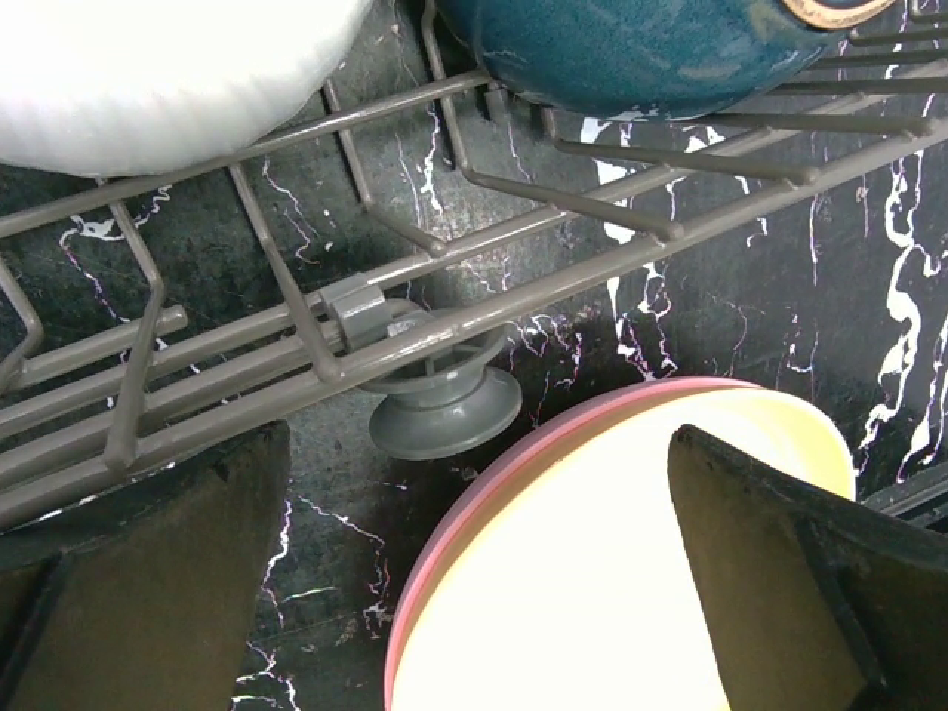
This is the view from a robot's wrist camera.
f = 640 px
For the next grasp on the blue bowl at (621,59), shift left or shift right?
Right
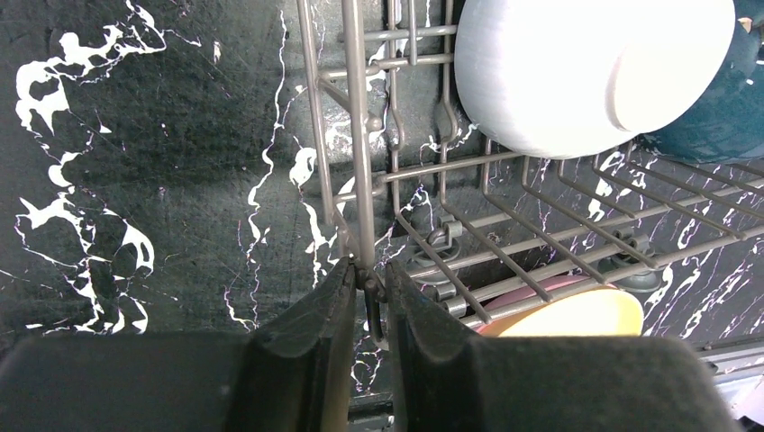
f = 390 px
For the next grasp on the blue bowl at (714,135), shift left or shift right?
Right
